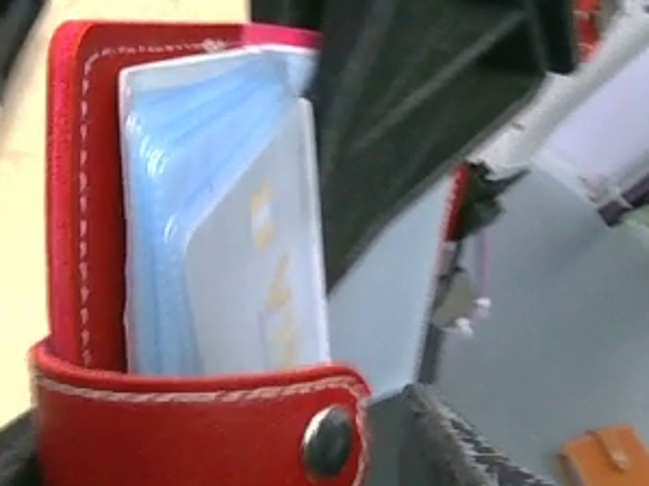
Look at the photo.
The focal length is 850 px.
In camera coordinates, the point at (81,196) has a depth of 11 centimeters.
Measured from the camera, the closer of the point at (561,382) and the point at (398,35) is the point at (398,35).
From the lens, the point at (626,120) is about 91 centimeters away.
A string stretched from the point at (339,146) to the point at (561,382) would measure 63 centimeters.
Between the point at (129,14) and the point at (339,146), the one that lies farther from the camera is the point at (129,14).
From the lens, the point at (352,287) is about 21 centimeters away.
